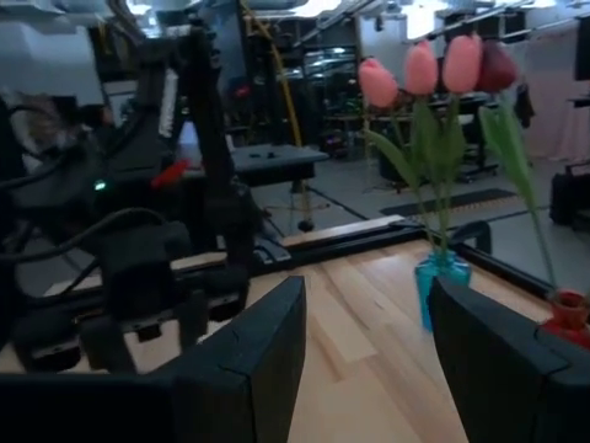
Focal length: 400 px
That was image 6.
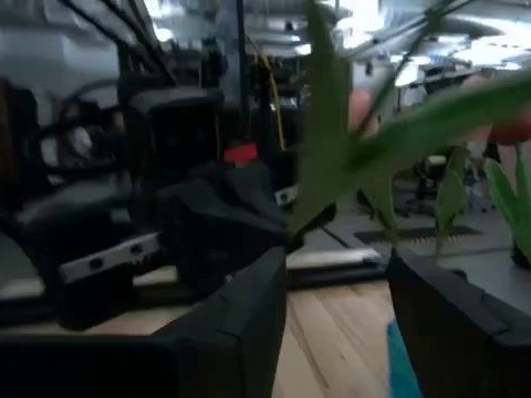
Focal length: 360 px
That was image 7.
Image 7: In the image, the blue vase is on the right.
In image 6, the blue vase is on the right.
